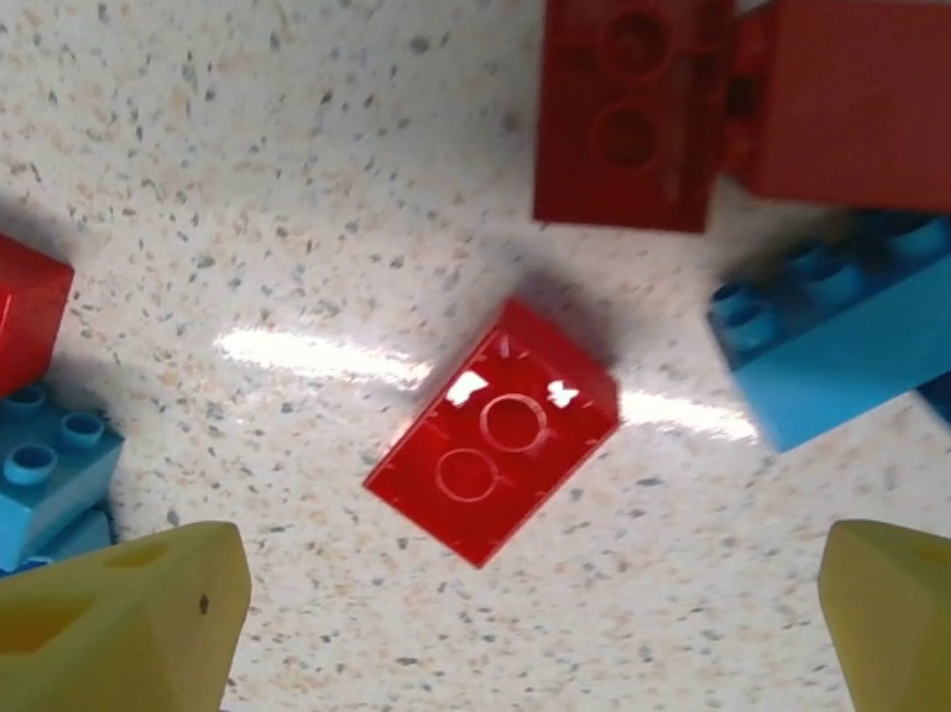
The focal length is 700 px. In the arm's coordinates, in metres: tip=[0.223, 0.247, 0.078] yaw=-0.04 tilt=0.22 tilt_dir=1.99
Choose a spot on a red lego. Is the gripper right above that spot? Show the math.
Red lego: at (529, 406)
Spot straight below the gripper: (555, 409)
Error right in the image ~ -0.005 m
Error up in the image ~ 0.001 m
Image right, in the arm's axes = (cos(yaw), sin(yaw)) = (cos(-0.04), sin(-0.04)) = (0.999, -0.040)
Image up, in the arm's axes = (-sin(yaw), cos(yaw)) = (0.040, 0.999)
Move = error right * image right + error up * image up = -0.005 * (0.999, -0.040) + 0.001 * (0.040, 0.999) = (-0.005, 0.001) m
Goal = tip + move = (0.223, 0.247) + (-0.005, 0.001) = (0.218, 0.248) m
Distance to move = sqrt((-0.005)**2 + 0.001**2) = 0.005 m
Lined up (within 0.02 m)? 0.005 < 0.02, so yes
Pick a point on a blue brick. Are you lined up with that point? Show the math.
Blue brick: at (31, 464)
Spot straight below the gripper: (555, 409)
Error right in the image ~ -0.117 m
Error up in the image ~ -0.018 m
Image right, in the arm's axes = (cos(yaw), sin(yaw)) = (cos(-0.04), sin(-0.04)) = (0.999, -0.040)
Image up, in the arm's axes = (-sin(yaw), cos(yaw)) = (0.040, 0.999)
Move = error right * image right + error up * image up = -0.117 * (0.999, -0.040) + (-0.018) * (0.040, 0.999) = (-0.118, -0.013) m
Goal = tip + move = (0.223, 0.247) + (-0.118, -0.013) = (0.105, 0.234) m
Distance to move = sqrt((-0.118)**2 + (-0.013)**2) = 0.119 m
Lined up (within 0.02 m)? 0.119 >= 0.02, so no
